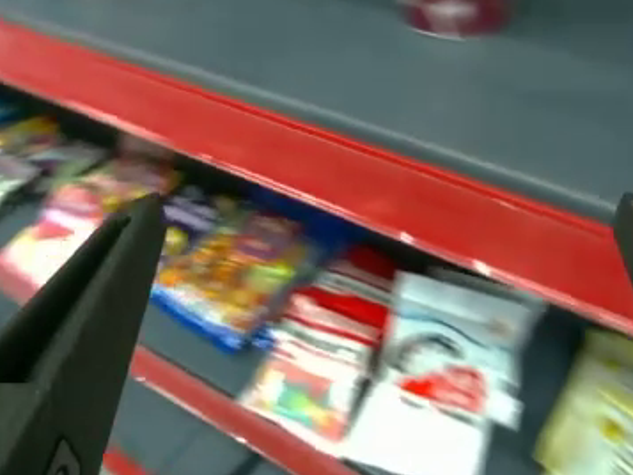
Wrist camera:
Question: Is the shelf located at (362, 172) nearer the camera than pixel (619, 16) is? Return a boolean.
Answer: True

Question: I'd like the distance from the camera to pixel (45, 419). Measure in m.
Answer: Roughly 0.080 m.

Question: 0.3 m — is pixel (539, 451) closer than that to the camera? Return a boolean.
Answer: False

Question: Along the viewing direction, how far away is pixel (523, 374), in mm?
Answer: Roughly 668 mm.

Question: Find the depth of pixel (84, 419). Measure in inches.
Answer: Roughly 3.6 in.

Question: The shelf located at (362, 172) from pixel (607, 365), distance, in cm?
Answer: Roughly 49.5 cm.

